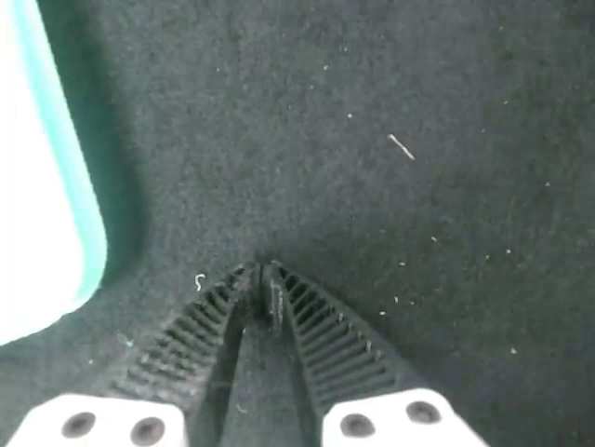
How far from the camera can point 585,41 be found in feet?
0.375

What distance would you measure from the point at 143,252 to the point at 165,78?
5.0 centimetres

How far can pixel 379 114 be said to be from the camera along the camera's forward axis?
11.9 cm

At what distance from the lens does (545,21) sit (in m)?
0.115

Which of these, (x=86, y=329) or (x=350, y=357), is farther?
(x=86, y=329)

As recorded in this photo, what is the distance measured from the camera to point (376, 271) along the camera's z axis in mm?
121

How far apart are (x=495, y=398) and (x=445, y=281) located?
0.036 meters

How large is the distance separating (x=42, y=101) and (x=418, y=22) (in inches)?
4.30

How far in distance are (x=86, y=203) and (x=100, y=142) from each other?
0.018 meters

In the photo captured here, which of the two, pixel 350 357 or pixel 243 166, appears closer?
pixel 350 357

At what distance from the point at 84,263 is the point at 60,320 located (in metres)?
0.019

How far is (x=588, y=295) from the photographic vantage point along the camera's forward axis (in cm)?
11.7

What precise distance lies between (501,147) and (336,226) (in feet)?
0.165

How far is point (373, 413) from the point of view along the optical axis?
79mm

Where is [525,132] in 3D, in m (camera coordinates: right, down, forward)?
(0.064, -0.023, 0.116)

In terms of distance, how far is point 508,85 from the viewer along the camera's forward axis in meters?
0.116

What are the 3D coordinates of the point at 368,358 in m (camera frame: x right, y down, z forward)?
(0.017, 0.031, 0.094)

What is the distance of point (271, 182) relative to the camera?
0.121 m

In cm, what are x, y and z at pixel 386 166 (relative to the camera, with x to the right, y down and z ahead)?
(2.7, -1.5, 11.9)

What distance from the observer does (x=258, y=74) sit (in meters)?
0.120
